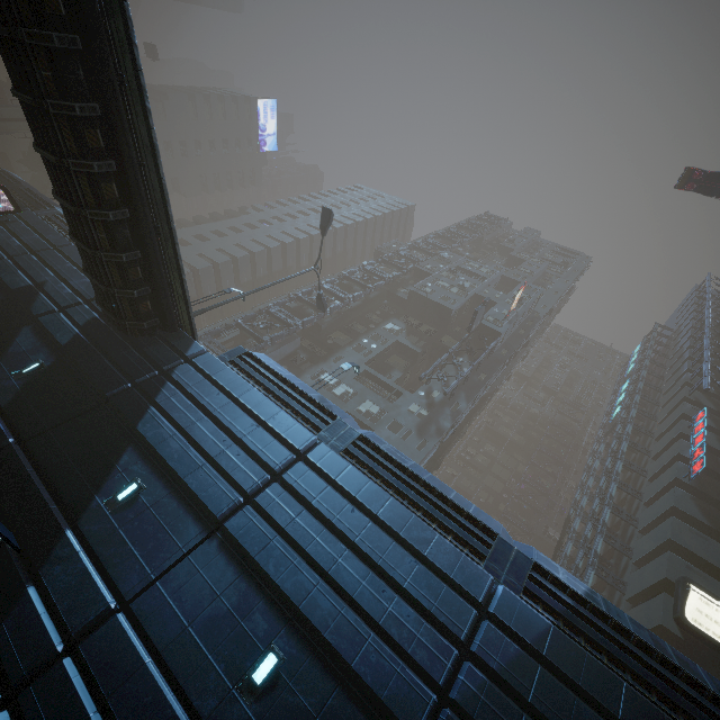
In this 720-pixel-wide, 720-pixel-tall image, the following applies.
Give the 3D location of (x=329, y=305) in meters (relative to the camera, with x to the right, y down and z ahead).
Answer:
(-3.58, -6.31, 41.62)

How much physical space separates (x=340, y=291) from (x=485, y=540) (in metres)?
35.6

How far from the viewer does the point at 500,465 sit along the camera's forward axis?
59.6 metres

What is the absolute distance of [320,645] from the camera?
7520mm

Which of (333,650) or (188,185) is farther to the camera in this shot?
(188,185)

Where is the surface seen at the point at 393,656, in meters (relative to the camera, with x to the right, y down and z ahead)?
(0.68, 6.05, 7.35)

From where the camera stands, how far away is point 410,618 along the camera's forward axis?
789 centimetres

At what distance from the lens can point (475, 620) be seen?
26.4ft

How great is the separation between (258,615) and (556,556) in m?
35.9

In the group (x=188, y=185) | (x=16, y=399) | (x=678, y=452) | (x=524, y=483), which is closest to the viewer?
(x=16, y=399)

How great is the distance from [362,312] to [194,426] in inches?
1337

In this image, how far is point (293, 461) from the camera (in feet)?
35.0

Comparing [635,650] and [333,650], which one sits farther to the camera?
[635,650]

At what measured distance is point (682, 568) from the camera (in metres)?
21.5

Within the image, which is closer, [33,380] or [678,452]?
[33,380]

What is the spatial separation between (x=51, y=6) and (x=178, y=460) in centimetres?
1113

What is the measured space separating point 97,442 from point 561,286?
6238 centimetres

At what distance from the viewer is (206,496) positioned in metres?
9.43

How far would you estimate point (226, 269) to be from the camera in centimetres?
5034

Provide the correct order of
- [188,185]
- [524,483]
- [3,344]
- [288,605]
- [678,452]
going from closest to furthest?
[288,605]
[3,344]
[678,452]
[524,483]
[188,185]

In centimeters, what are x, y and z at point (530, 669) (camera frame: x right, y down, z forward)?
(353, 641, 745)

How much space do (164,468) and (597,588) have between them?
34.7 m

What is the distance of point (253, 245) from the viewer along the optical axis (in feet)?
178
